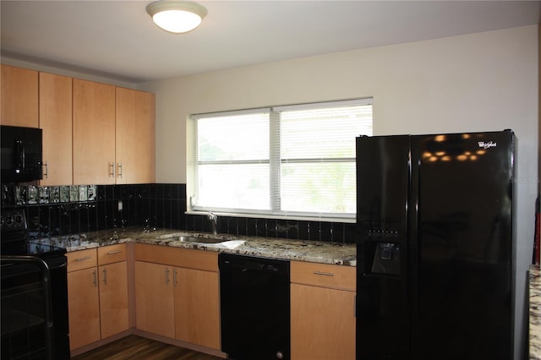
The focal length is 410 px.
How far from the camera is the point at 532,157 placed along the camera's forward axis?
8.75 feet

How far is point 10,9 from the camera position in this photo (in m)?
2.38

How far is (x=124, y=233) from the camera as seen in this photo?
12.9 feet

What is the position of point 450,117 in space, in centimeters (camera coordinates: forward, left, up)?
(289, -128, 45)

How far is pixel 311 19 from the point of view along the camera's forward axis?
8.31ft

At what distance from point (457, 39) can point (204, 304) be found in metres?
2.76

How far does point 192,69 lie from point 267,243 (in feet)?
5.86

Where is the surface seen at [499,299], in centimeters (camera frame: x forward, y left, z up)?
(228, -128, -67)

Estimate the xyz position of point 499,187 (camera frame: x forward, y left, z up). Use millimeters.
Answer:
(2258, -1267, -40)

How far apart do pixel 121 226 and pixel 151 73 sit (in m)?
1.64

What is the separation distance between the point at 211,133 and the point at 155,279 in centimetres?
148

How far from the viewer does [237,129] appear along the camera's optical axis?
153 inches

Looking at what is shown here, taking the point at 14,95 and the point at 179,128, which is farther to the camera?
the point at 179,128

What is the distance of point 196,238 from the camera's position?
12.7ft

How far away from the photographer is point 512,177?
7.35 feet

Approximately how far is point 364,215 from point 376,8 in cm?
124

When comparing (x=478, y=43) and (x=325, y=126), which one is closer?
(x=478, y=43)

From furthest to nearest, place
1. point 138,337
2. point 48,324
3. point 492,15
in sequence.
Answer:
point 138,337, point 492,15, point 48,324

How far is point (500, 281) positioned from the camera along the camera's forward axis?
2.28 m

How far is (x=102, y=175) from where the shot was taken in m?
3.80

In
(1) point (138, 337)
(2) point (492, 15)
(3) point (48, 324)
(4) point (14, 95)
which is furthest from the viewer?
(1) point (138, 337)

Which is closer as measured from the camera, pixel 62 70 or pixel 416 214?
pixel 416 214

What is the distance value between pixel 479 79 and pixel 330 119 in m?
1.13
